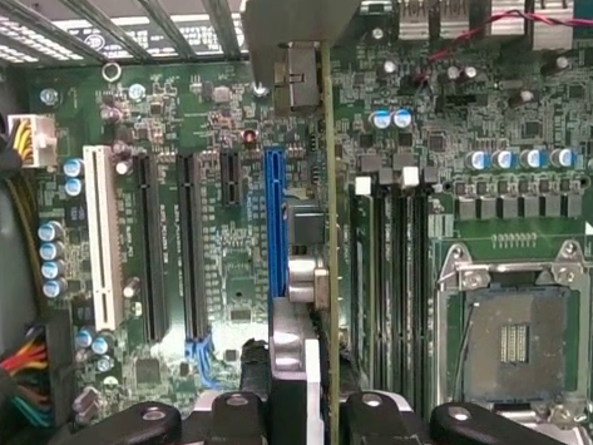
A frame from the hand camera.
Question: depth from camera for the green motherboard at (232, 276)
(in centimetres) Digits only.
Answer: 24.0

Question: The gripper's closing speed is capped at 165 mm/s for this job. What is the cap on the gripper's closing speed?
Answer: 165 mm/s

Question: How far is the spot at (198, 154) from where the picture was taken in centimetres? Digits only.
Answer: 23.2

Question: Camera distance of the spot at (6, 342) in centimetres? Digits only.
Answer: 21.4

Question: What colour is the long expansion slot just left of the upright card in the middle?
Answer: Blue

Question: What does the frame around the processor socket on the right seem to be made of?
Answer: Metal

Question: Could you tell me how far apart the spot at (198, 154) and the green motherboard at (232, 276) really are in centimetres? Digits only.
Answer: 6.1

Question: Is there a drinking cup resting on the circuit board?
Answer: No

